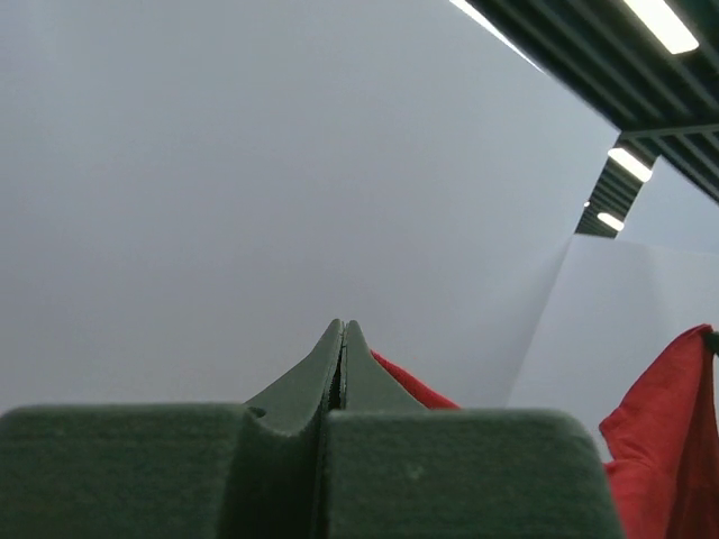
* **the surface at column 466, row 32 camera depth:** 81.4 cm
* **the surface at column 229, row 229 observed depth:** 71.5 cm
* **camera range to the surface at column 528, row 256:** 106.7 cm
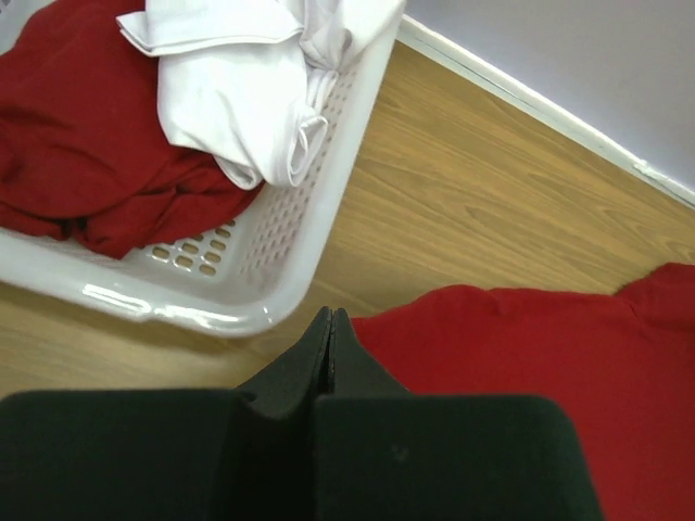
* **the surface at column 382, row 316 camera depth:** 31.1 cm
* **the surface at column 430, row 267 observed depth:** 35.6 cm
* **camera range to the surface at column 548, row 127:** 45.1 cm
